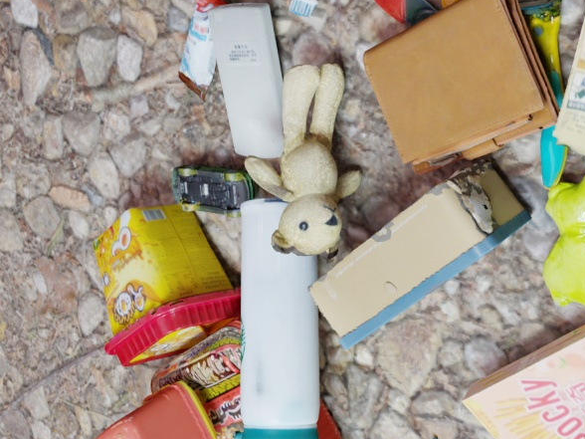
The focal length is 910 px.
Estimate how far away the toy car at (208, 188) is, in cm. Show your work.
Opposite edges: (171, 185), (255, 196)
Real size ≈ 7.7 cm
Size in pixels = √((255 - 171)² + (196 - 185)²) = 85 px
Depth = focal length × real size / size in pixels = 910 × 7.7 / 85 = 82.4 cm
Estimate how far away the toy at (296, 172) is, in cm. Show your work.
Opposite edges: (297, 66), (331, 257)
Real size ≈ 15.4 cm
Size in pixels = √((331 - 297)² + (257 - 66)²) = 194 px
Depth = focal length × real size / size in pixels = 910 × 15.4 / 194 = 72.2 cm
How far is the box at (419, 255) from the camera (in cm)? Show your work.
Opposite edges: (324, 319), (509, 185)
Real size ≈ 17.5 cm
Size in pixels = √((509 - 324)² + (319 - 185)²) = 228 px
Depth = focal length × real size / size in pixels = 910 × 17.5 / 228 = 69.8 cm
